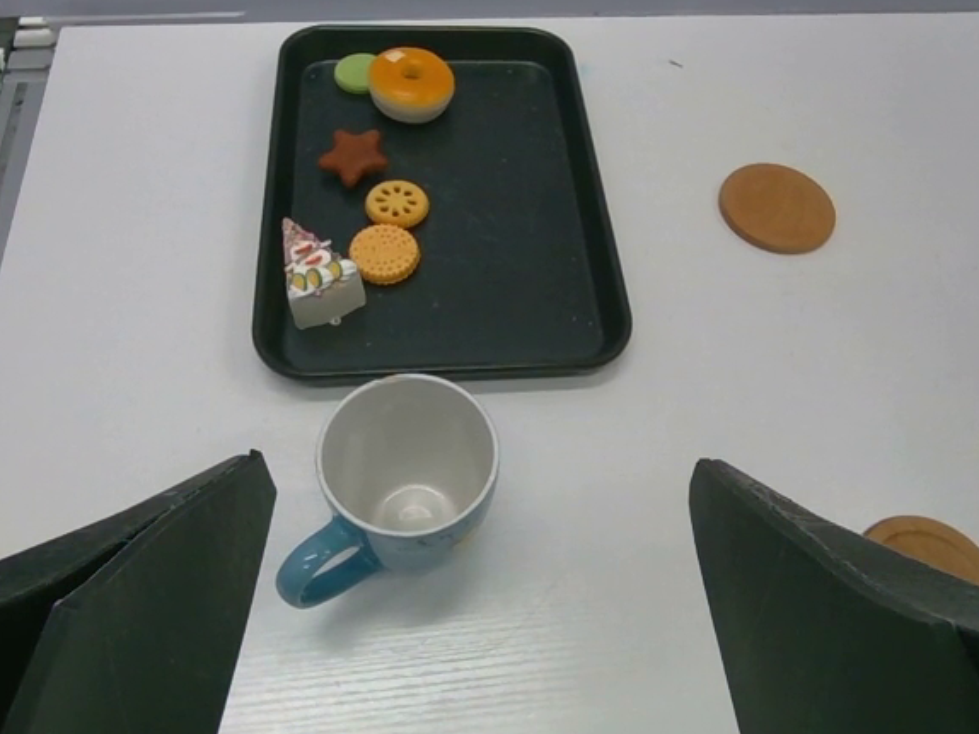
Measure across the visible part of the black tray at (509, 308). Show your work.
Actual size ~ 24.1 cm
Edges: (265, 203), (604, 203)
Size in the image = 604 - 265 = 339 px
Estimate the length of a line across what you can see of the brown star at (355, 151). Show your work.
Actual size ~ 4.7 cm
Edges: (325, 170), (378, 139)
Size in the image = sqrt((378 - 325)**2 + (170 - 139)**2) = 61 px
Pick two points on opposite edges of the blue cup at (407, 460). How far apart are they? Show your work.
Actual size ~ 10.2 cm
Edges: (372, 575), (433, 377)
Size in the image = sqrt((433 - 372)**2 + (575 - 377)**2) = 207 px
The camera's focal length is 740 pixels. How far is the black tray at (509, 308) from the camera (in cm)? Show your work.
Depth = focal length * actual size / size in the image = 740 * 24.1 / 339 = 52.6 cm
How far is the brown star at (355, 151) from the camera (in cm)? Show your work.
Depth = focal length * actual size / size in the image = 740 * 4.7 / 61 = 57.0 cm
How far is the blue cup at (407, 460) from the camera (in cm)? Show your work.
Depth = focal length * actual size / size in the image = 740 * 10.2 / 207 = 36.5 cm
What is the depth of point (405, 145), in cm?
57.7
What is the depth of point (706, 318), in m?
0.515
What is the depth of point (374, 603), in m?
0.400
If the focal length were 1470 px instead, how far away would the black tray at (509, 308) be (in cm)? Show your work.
Depth = focal length * actual size / size in the image = 1470 * 24.1 / 339 = 104.5 cm
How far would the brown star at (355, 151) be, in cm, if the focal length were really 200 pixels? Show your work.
Depth = focal length * actual size / size in the image = 200 * 4.7 / 61 = 15.4 cm
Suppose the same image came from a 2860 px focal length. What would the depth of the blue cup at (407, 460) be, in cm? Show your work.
Depth = focal length * actual size / size in the image = 2860 * 10.2 / 207 = 140.9 cm
